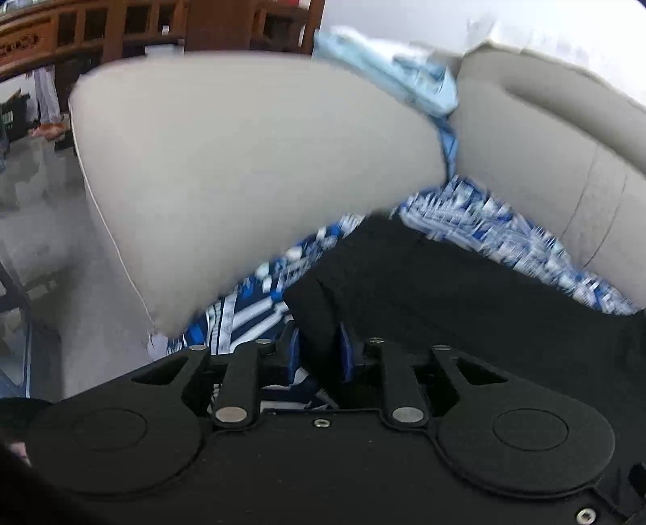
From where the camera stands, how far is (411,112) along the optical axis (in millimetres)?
444

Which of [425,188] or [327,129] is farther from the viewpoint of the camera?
[425,188]

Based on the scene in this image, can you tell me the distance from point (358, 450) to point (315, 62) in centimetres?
47.0

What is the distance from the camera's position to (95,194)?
6.65 inches

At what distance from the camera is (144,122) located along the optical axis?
0.618ft

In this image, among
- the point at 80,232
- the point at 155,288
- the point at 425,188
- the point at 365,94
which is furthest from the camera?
the point at 80,232

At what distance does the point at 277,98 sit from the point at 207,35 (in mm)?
287

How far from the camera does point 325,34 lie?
46.5cm

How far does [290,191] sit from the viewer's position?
0.822 ft

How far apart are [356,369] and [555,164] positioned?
539mm

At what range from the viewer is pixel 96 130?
170 mm

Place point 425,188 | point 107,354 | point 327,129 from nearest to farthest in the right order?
point 327,129 < point 425,188 < point 107,354

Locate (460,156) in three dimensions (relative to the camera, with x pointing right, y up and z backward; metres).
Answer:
(0.262, 0.186, -0.506)

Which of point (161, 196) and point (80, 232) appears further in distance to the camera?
point (80, 232)

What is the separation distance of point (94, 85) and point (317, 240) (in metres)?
0.260

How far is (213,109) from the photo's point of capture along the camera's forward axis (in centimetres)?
22.7

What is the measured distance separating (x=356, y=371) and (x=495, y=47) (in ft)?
2.178

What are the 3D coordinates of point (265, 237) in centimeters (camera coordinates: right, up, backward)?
(-4.5, 1.4, -23.3)

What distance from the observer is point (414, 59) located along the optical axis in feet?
1.881

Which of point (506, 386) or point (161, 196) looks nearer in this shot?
point (506, 386)

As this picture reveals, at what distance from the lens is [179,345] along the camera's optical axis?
0.183m

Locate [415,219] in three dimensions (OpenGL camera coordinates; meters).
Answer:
(0.115, 0.043, -0.358)

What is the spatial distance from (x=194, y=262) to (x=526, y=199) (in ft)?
1.728
